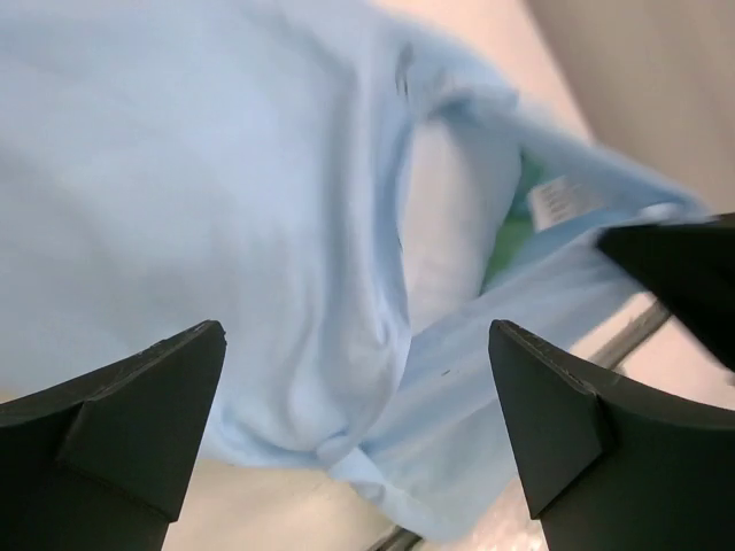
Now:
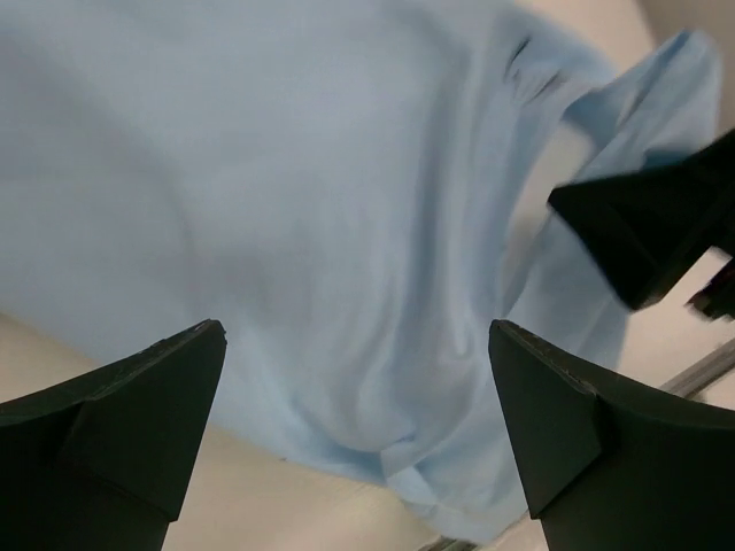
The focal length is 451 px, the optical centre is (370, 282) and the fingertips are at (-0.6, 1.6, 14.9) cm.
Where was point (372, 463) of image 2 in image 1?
[311, 461]
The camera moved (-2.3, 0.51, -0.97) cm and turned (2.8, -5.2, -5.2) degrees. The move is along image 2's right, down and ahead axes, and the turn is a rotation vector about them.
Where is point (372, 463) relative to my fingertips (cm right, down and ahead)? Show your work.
Match in image 1: (311, 461)
Lens distortion: small
Corrected for the turn = (311, 461) rotated by (-2.8, 5.2, 5.2) degrees = (334, 481)
Shift in x = 334 − 372 = -38 px
Pixels from centre = 334 − 370 = -36 px
Depth = (focal length × move right − pixels from centre × move ahead) / shift = (451 × (-2.3) − (-36) × (-0.97)) / (-38) = (-1037.3 − 34.92) / (-38) = -1072.22 / (-38) = 28.2 cm
Right of the camera ≈ 0.1 cm
Down from the camera ≈ 11.5 cm
Offset = (right, down, depth) − fingertips = (0.1, 11.5, 28.2) − (-0.6, 1.6, 14.9) = (0.7, 9.9, 13.3) cm
Between the fingers? no
